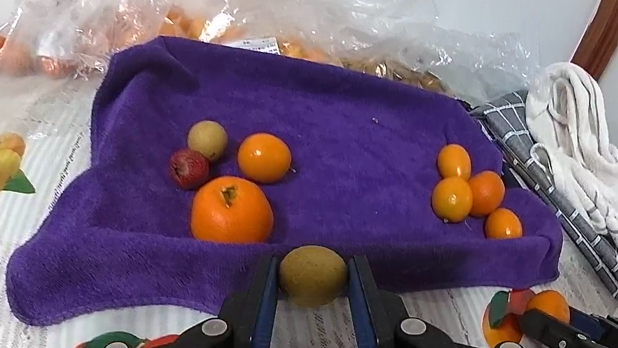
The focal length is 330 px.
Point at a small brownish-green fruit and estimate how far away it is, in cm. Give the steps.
Pixel: (311, 275)
Edges: (313, 245), (313, 308)
Size in pixels = 308 - 245 = 63 px
Real size ≈ 2.3 cm
Depth = focal length * real size / size in pixels = 330 * 2.3 / 63 = 12.0 cm
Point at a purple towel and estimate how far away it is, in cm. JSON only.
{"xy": [349, 131], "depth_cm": 28.8}
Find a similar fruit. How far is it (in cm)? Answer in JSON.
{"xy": [206, 139], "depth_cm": 19.6}
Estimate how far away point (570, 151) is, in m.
0.323
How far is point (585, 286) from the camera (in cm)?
24.0
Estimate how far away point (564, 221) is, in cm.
29.8
